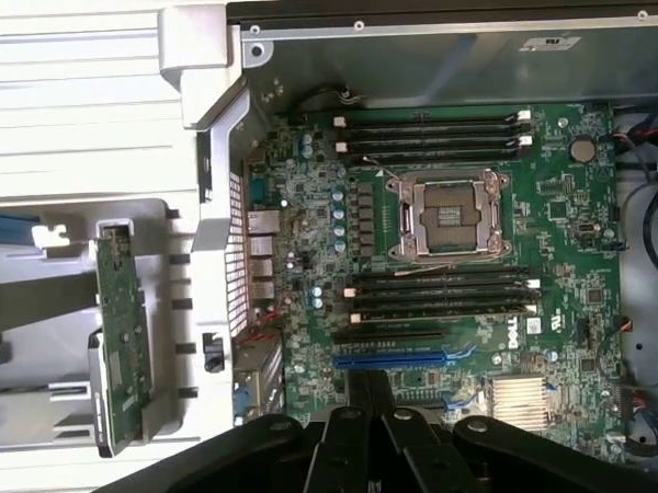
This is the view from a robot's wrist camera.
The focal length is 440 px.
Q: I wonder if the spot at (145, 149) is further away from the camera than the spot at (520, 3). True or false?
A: True.
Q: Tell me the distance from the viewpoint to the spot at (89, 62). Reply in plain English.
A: The z-distance from the camera to the spot at (89, 62) is 38.0 centimeters.
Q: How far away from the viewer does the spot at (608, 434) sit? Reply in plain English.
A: The spot at (608, 434) appears at a camera distance of 35.8 centimeters.
